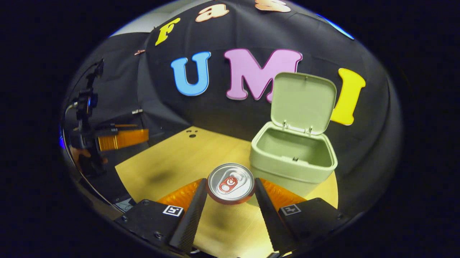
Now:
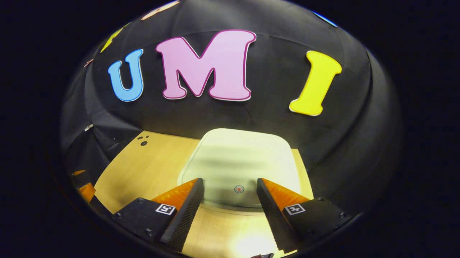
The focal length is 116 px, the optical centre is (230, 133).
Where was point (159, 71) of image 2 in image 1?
[224, 73]
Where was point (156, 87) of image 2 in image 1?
[219, 87]
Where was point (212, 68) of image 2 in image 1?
[271, 78]
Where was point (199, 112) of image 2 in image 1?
[254, 113]
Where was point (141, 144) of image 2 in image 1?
[189, 136]
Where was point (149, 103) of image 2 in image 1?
[208, 100]
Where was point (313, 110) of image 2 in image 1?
[346, 120]
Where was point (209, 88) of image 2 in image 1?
[266, 94]
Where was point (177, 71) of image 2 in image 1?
[242, 76]
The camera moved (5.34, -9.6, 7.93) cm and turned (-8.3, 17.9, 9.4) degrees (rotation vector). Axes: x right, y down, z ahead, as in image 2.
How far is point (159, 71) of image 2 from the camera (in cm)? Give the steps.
In image 1: (224, 73)
Lens distortion: too large to triangulate
Depth by eye ≈ 32.6 cm
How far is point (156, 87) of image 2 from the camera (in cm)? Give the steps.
In image 1: (219, 87)
Lens distortion: too large to triangulate
Depth by eye ≈ 38.4 cm
